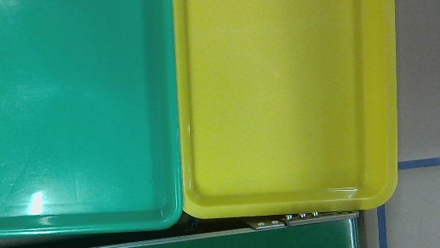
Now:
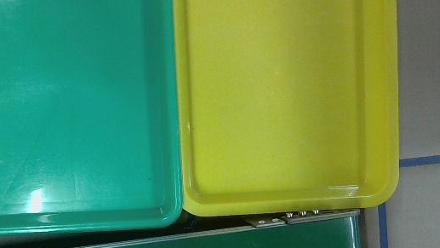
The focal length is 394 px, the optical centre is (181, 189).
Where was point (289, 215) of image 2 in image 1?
[289, 217]
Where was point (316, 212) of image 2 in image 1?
[315, 214]
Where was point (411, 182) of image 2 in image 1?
[410, 184]
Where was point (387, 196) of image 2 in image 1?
[386, 198]
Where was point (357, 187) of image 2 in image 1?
[357, 189]
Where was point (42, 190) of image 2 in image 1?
[43, 192]
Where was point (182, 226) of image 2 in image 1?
[182, 228]
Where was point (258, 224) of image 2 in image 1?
[258, 226]
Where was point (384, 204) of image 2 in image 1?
[383, 206]
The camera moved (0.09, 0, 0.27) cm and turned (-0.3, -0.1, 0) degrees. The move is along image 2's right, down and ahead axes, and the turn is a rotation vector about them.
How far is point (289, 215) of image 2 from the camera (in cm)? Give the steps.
In image 1: (289, 217)
Lens distortion: small
With the camera's turn undone = (289, 217) rotated by (0.3, 0.1, 0) degrees = (290, 215)
Parallax in x = 290 − 289 = 1 px, too small to triangulate
Depth by eye ≈ 43.5 cm
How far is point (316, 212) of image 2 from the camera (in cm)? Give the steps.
In image 1: (315, 214)
Lens distortion: small
With the camera's turn undone = (315, 214) rotated by (0.3, 0.1, 0) degrees = (316, 212)
Parallax in x = 316 − 316 = 0 px, too small to triangulate
Depth by eye ≈ 44.3 cm
